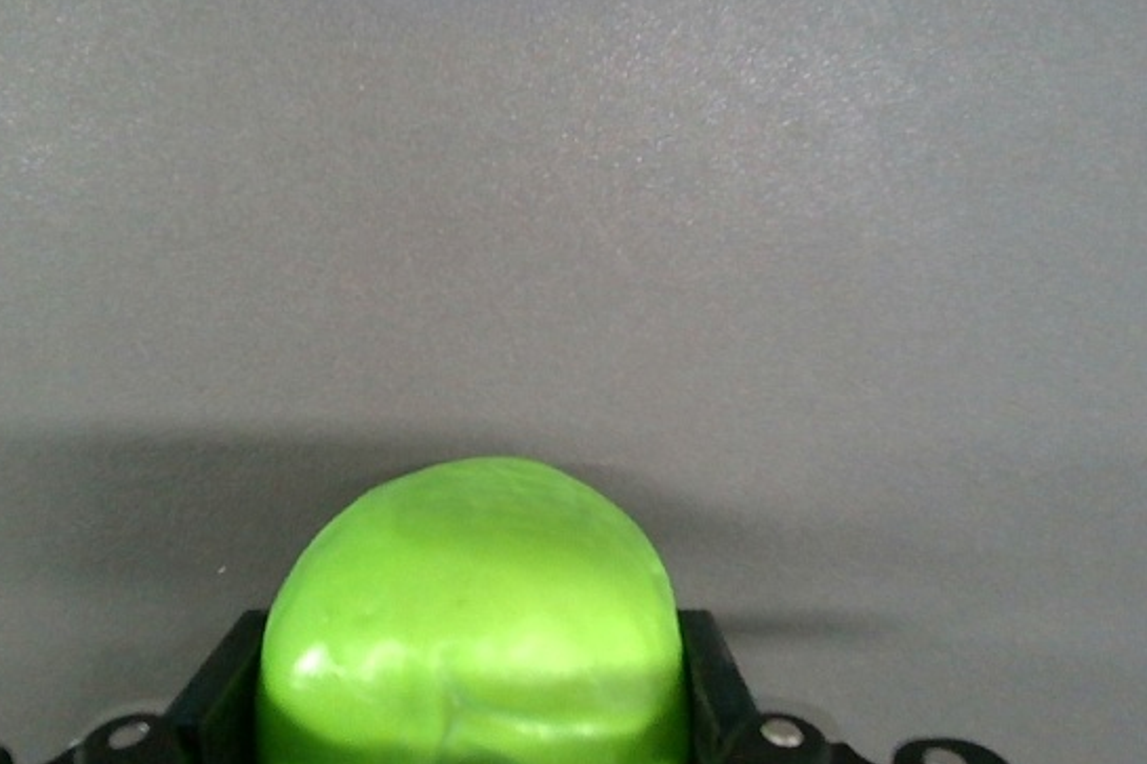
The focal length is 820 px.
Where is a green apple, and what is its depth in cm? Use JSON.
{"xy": [474, 697], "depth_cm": 11.5}
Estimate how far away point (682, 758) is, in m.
0.128
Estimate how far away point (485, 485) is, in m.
0.140
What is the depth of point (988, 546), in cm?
18.4
